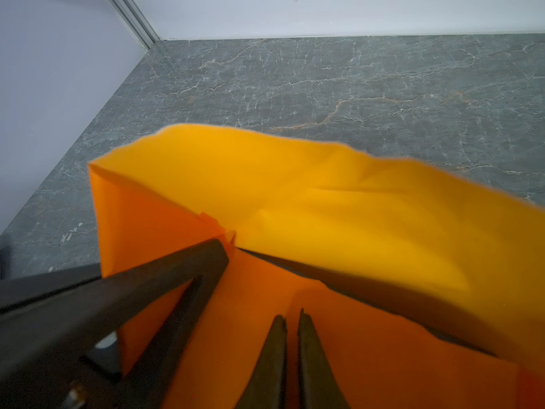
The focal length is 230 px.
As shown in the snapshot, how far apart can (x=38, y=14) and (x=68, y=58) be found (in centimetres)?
6.5

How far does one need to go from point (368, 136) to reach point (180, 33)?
513mm

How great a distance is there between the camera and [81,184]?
41.8 centimetres

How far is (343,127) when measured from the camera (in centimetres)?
29.0

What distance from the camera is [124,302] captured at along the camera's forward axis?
79mm

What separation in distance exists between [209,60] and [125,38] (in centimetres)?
23.9

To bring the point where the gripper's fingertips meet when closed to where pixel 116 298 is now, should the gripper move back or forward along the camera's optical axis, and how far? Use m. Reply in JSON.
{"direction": "back", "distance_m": 0.018}

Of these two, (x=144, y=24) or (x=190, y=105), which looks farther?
(x=144, y=24)

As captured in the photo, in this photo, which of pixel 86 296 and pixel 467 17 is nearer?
pixel 86 296

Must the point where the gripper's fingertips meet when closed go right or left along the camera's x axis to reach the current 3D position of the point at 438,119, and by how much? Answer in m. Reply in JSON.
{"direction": "right", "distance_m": 0.190}

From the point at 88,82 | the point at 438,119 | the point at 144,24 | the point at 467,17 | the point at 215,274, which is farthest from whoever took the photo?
the point at 144,24

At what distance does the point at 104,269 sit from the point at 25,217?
498 millimetres

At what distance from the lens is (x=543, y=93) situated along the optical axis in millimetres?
223

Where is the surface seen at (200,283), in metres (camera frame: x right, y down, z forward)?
(-0.032, 0.033, 0.108)

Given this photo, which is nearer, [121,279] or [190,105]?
[121,279]

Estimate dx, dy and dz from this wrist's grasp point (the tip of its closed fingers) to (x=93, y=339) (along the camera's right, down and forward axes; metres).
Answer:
(-0.059, -0.011, -0.023)

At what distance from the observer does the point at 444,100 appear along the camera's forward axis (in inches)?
10.18

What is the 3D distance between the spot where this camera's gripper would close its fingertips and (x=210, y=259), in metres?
0.045

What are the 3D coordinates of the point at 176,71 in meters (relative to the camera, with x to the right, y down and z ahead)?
(-0.192, -0.256, 0.479)

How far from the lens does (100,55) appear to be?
50.5 centimetres

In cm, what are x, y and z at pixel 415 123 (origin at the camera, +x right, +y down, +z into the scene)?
(17.3, -9.1, 26.0)

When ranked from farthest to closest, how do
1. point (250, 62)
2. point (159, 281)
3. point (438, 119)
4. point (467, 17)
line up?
point (250, 62) → point (467, 17) → point (438, 119) → point (159, 281)

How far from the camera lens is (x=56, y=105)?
46.1 cm

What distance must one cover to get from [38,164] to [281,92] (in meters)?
0.455

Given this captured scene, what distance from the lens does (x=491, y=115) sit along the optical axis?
233 millimetres

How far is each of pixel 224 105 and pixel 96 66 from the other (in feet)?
1.078

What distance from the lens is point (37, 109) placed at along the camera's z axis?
17.59 inches
